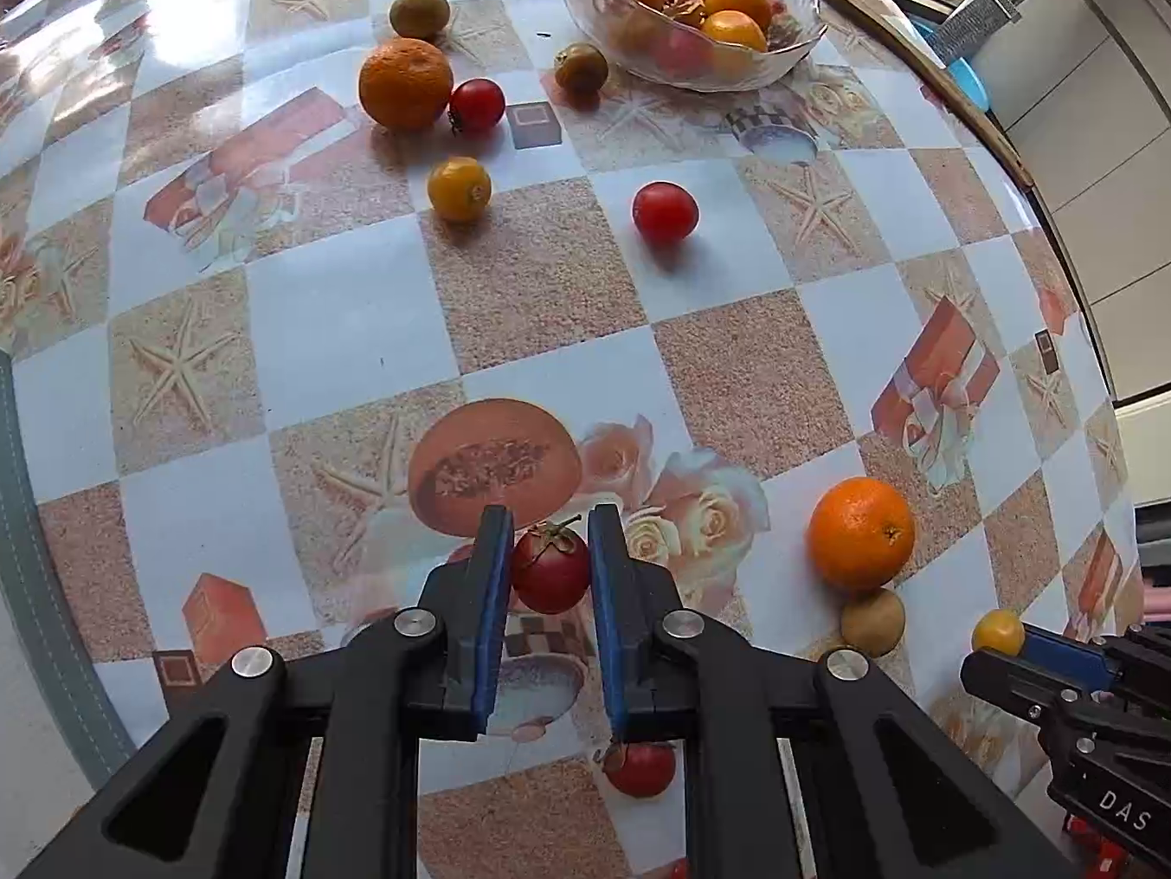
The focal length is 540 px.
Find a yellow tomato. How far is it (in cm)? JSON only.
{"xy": [457, 188], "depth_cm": 16.7}
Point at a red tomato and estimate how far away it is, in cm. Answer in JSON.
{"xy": [664, 211], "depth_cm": 17.5}
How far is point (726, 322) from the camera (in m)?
0.185
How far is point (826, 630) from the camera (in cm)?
16.0
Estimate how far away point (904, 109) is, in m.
0.244
